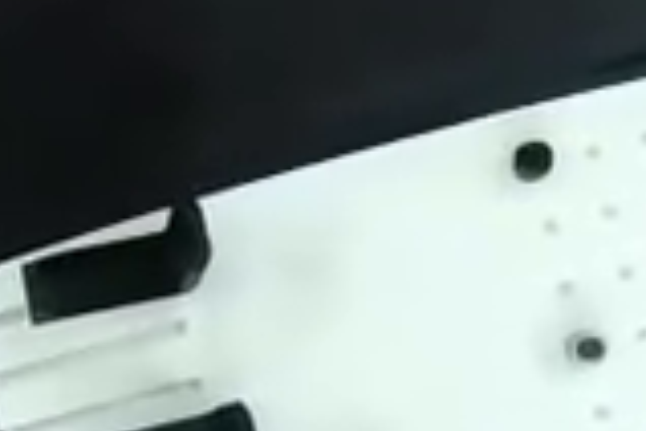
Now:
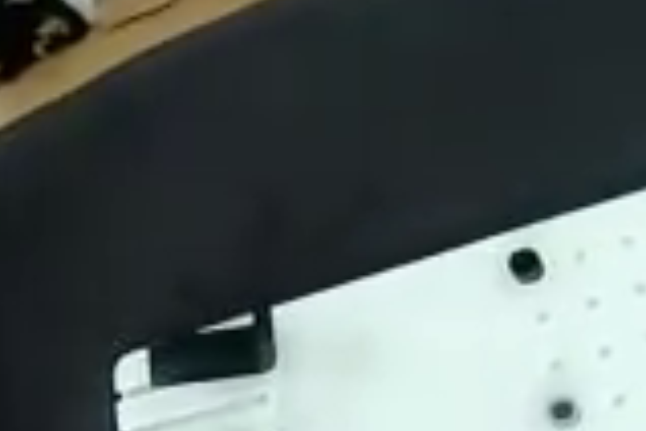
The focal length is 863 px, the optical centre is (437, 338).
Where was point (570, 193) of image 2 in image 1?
[565, 73]
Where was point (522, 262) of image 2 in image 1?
[528, 155]
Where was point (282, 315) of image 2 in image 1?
[214, 211]
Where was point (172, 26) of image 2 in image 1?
out of view
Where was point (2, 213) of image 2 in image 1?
out of view
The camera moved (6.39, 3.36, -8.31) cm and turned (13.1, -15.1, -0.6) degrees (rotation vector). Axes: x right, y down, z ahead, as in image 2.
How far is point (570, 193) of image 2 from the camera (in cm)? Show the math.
Same point in image 1: (565, 73)
Lens distortion: too large to triangulate
Depth by eye: about 35.2 cm
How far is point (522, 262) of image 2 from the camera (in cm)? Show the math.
Same point in image 1: (528, 155)
Lens distortion: small
With the camera's turn undone = (528, 155) rotated by (-13.1, 15.1, 0.6) degrees = (767, 353)
Disparity in x = 767 - 522 = 245 px
Pixels from centre = 767 - 437 = 330 px
Depth = (focal length * move right - pixels from centre * move ahead) / disparity = (863 * 6.39 - 330 * (-8.31)) / 245 = (5514.57 - (-2742.3)) / 245 = 8256.87 / 245 = 33.7 cm
